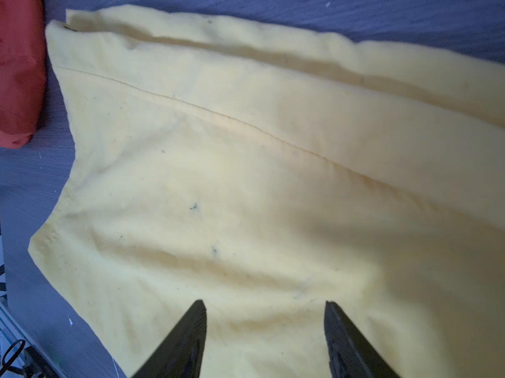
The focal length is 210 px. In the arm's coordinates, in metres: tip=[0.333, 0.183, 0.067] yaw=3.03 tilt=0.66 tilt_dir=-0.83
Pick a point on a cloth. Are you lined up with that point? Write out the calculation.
Cloth: at (270, 164)
Going straight down, the gripper lands at: (298, 273)
Gap right in the picture ≈ -0.017 m
Gap up in the picture ≈ 0.063 m
Picture right, in the arm's axes = (cos(yaw), sin(yaw)) = (cos(3.03), sin(3.03)) = (-0.994, 0.111)
Picture up, in the arm's axes = (-sin(yaw), cos(yaw)) = (-0.111, -0.994)
Move = gap right × picture right + gap up × picture up = -0.017 × (-0.994, 0.111) + 0.063 × (-0.111, -0.994) = (0.010, -0.065) m
New position = tip + move = (0.333, 0.183) + (0.010, -0.065) = (0.343, 0.118) m
Distance to move = √(0.010² + (-0.065)²) = 0.066 m
Lined up (within 0.02 m)? 0.066 ≥ 0.02, so no
